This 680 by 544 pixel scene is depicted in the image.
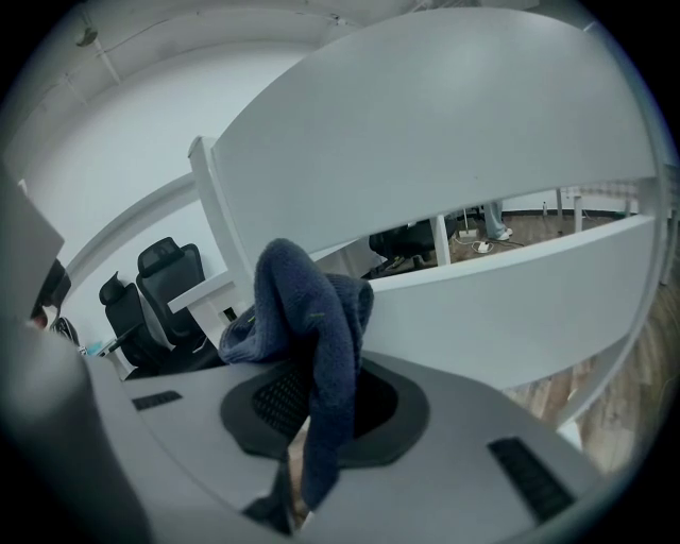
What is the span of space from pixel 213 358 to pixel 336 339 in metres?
0.84

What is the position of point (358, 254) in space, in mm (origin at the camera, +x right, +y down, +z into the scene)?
(239, -170, 1597)

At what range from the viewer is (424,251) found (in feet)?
2.82

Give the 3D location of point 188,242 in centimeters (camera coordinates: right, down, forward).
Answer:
(-106.8, -21.0, 93.1)

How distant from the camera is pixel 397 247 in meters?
0.98

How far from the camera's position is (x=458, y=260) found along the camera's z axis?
50.37 inches

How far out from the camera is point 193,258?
0.89 meters

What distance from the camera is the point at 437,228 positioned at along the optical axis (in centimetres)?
64.9

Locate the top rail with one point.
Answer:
(446, 138)

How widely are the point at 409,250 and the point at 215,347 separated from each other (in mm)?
1178

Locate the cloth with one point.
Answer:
(312, 320)

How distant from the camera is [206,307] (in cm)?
26.6

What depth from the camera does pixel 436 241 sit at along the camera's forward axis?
0.68m

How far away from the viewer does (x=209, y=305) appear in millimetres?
267
